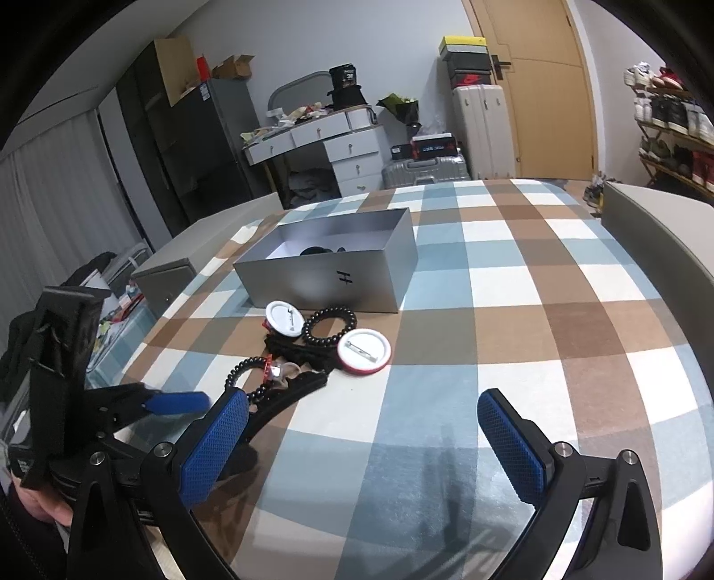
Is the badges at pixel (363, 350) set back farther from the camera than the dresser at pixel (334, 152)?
No.

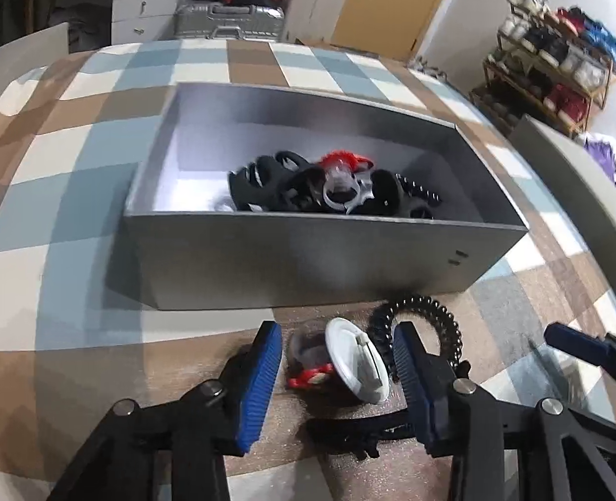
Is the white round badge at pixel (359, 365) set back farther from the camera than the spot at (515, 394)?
No.

